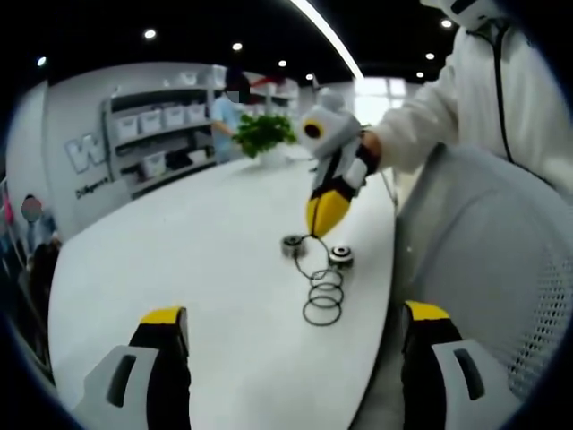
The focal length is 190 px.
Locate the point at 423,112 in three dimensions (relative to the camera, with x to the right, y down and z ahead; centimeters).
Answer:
(23.6, -18.9, 23.6)

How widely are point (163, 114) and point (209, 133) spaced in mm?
1088

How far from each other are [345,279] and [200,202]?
539mm

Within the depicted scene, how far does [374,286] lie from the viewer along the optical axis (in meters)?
0.222

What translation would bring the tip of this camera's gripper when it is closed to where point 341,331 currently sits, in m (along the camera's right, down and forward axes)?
(0.050, 0.059, 0.056)

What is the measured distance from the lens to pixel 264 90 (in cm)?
316.2

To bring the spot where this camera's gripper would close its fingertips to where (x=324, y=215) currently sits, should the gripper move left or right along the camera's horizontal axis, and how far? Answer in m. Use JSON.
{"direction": "right", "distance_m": 0.030}

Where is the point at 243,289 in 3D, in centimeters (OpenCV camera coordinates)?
(-6.3, 9.5, 23.9)

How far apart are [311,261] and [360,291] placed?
0.301ft

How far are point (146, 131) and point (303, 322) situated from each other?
2.361m

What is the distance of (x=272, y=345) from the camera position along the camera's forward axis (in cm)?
16.4

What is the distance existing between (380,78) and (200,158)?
4.589 meters

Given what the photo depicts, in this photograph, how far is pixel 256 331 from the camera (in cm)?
18.1

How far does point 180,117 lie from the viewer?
1.790 m

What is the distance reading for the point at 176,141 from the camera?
2.243 meters

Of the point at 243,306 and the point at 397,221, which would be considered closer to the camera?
the point at 243,306

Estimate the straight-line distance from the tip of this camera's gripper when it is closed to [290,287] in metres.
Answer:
0.127

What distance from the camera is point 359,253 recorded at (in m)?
0.288

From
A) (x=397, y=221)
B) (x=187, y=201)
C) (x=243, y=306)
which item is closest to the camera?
(x=243, y=306)

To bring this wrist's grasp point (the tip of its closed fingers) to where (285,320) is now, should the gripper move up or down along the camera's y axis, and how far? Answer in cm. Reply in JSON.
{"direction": "down", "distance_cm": 5.5}

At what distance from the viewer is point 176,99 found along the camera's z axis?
6.281 feet

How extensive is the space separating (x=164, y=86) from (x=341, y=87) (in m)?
4.253

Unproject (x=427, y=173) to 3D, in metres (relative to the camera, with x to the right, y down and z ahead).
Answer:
(0.277, -0.093, 0.305)

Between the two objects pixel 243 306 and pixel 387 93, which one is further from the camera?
pixel 387 93

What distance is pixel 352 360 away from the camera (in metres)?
0.138

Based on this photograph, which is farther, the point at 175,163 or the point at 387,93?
the point at 387,93

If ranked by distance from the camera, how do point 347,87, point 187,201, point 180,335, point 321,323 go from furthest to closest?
1. point 347,87
2. point 187,201
3. point 321,323
4. point 180,335
